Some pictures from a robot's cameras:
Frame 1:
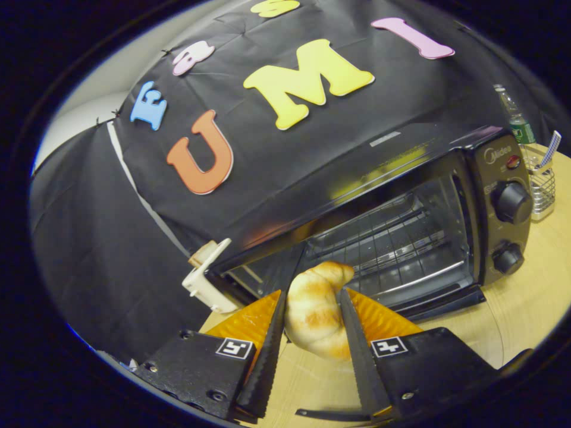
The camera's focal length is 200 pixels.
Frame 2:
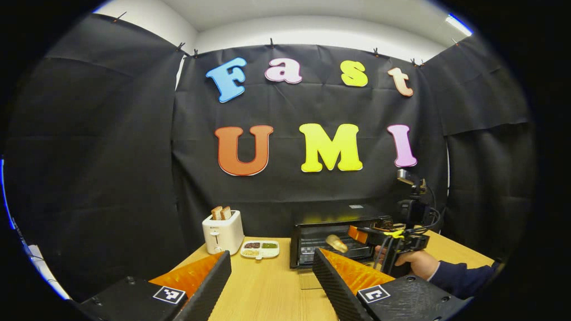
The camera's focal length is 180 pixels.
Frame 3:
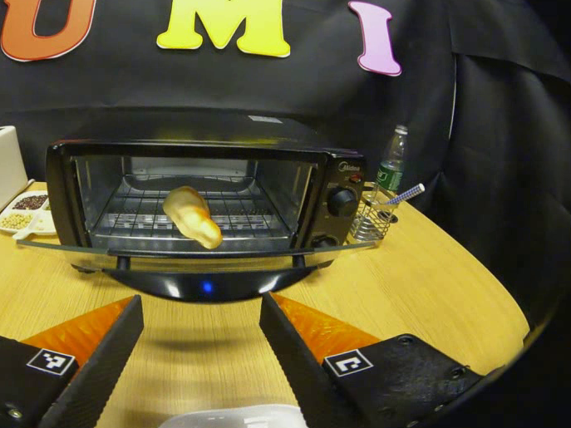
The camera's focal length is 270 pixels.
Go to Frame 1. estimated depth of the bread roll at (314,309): 11.0 centimetres
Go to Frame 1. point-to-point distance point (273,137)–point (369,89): 33.6 centimetres
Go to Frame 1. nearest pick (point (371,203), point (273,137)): Point (371,203)
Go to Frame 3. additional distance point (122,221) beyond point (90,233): 6.2 centimetres
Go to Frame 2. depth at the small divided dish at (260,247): 60.1 centimetres
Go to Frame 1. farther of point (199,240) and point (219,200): Point (199,240)
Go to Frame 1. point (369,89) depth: 39.3 centimetres
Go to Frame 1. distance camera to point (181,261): 72.6 centimetres
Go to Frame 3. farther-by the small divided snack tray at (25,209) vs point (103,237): 4.0 centimetres
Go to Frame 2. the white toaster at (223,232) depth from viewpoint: 54.2 centimetres
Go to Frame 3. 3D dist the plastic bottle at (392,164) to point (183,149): 46.3 centimetres
